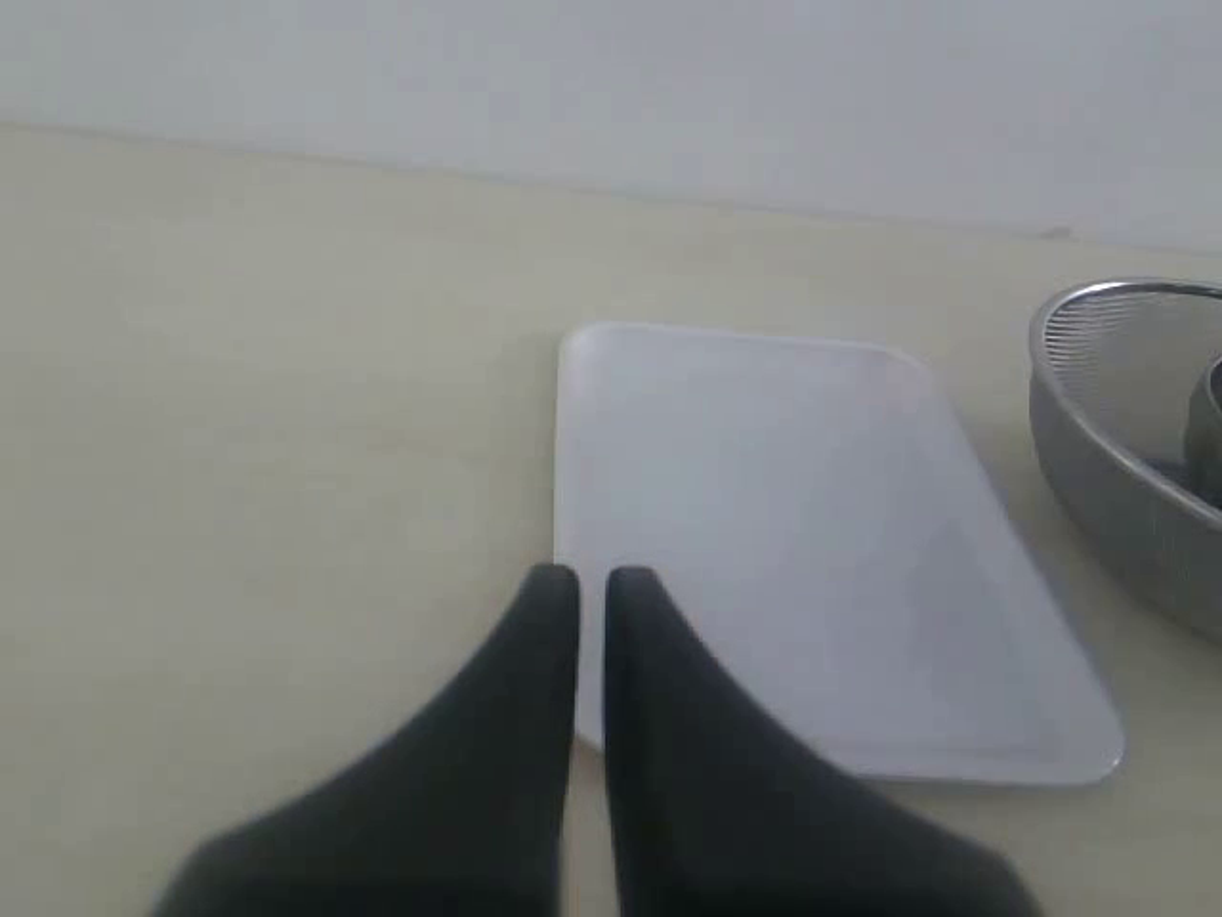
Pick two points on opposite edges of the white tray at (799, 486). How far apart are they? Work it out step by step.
Physical span ≈ 19.7 cm
Edges: (557, 532), (1040, 575)
Span in the image = √((1040 - 557)² + (575 - 532)²) = 485 px
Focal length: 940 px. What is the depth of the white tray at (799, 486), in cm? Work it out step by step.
Distance = focal length × physical span / span in the image = 940 × 19.7 / 485 = 38.2 cm
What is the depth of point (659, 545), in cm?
37.7
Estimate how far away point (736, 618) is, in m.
0.35
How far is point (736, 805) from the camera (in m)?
0.06
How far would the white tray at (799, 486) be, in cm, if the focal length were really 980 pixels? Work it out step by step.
Distance = focal length × physical span / span in the image = 980 × 19.7 / 485 = 39.8 cm
